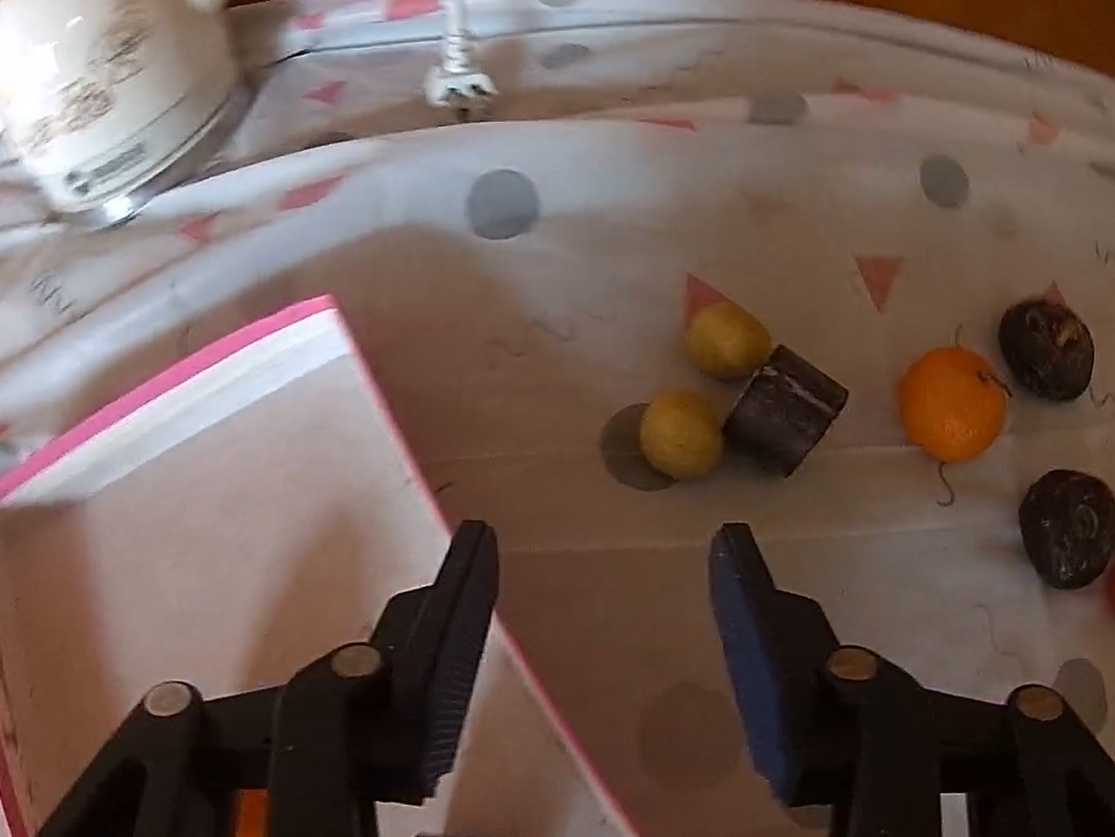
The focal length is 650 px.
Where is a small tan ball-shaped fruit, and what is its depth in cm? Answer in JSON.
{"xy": [678, 426], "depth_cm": 18.8}
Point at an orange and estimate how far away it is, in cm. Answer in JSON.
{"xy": [952, 398], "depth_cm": 19.3}
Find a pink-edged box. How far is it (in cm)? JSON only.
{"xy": [224, 526], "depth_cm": 18.5}
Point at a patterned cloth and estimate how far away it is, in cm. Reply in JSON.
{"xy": [876, 179], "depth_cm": 28.4}
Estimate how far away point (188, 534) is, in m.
0.182
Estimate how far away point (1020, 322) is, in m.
0.226
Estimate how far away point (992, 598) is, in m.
0.179
